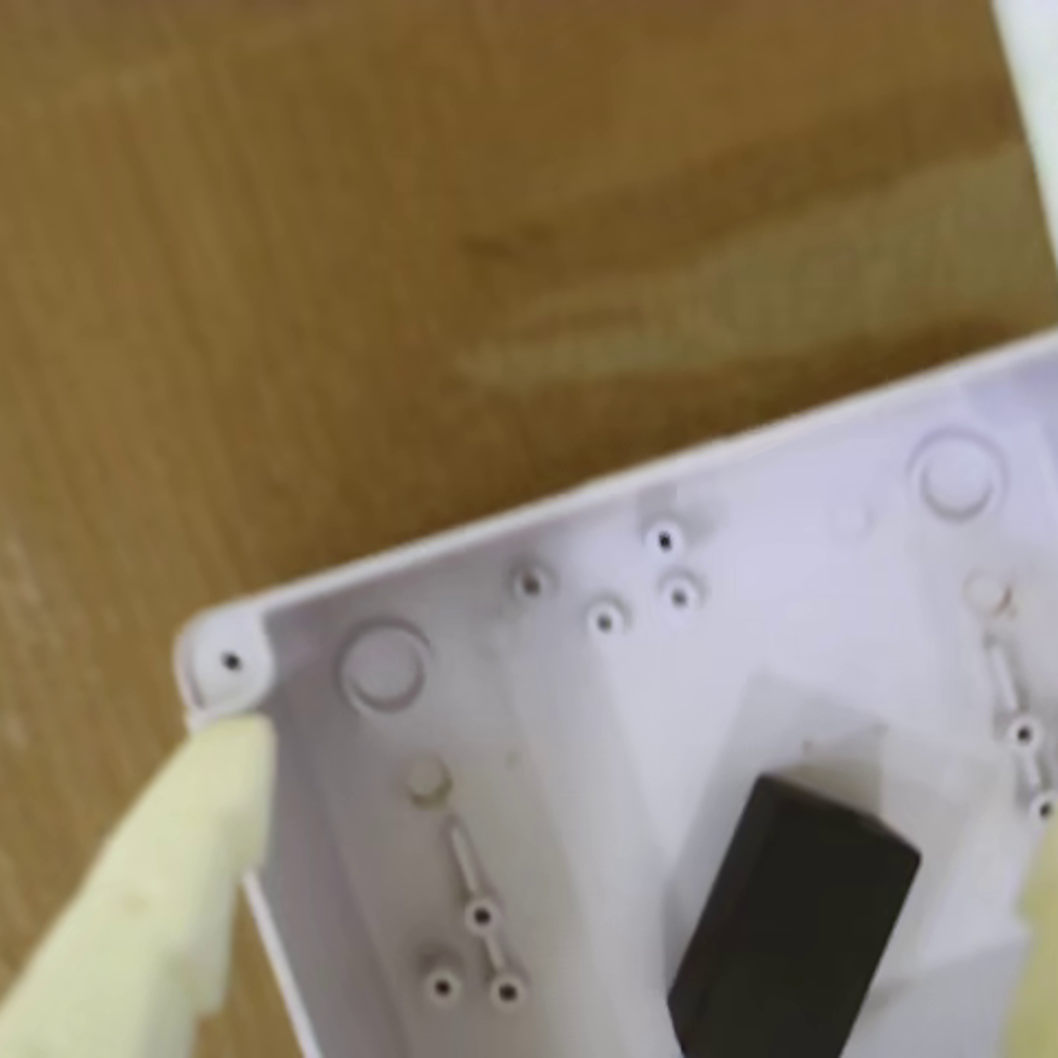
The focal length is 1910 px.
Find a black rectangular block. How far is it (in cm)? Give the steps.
Pixel: (812, 882)
Edges: (706, 906), (871, 974)
Apparent size = sqrt((871 - 706)^2 + (974 - 906)^2) = 178 px
Real size ≈ 2.3 cm
Distance = focal length * real size / apparent size = 1910 * 2.3 / 178 = 24.7 cm
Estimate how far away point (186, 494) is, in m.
0.267
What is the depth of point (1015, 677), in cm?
26.2
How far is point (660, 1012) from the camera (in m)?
0.265
